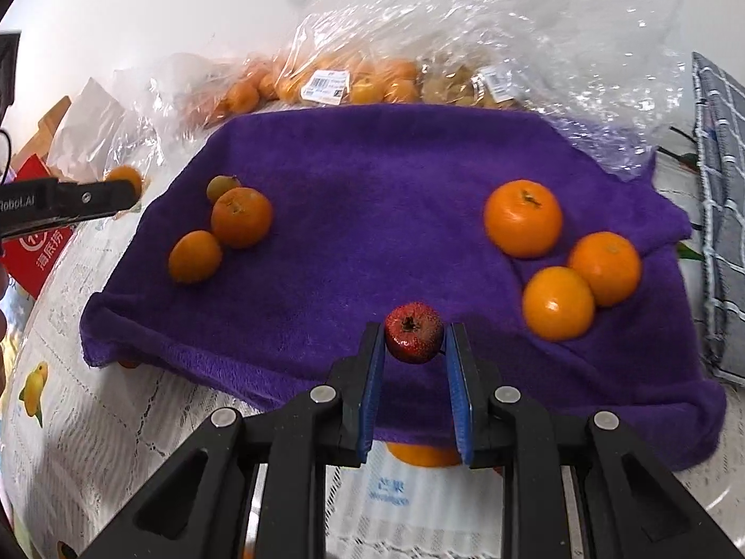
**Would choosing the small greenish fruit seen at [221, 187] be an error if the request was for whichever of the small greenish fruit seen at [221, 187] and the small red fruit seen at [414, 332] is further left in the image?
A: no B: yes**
A

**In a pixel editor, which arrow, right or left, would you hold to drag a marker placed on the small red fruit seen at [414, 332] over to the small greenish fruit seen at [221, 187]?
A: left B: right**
A

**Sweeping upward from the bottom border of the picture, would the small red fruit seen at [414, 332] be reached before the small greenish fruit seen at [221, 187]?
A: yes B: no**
A

